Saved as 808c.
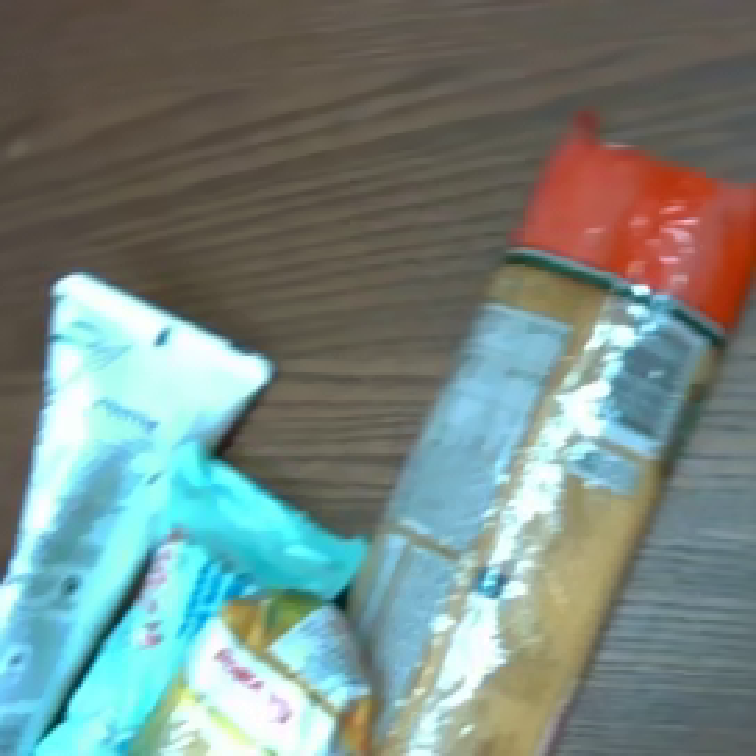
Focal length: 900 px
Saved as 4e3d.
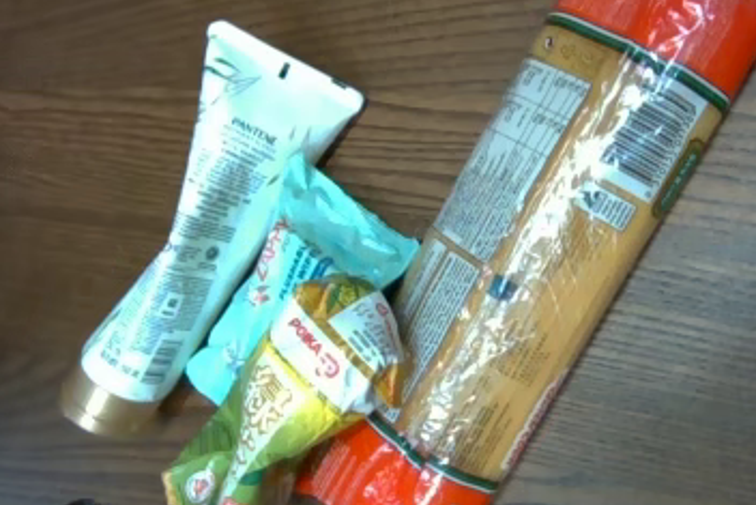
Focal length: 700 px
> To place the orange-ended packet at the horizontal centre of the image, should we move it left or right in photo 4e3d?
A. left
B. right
A
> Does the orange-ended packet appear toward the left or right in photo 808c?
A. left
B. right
B
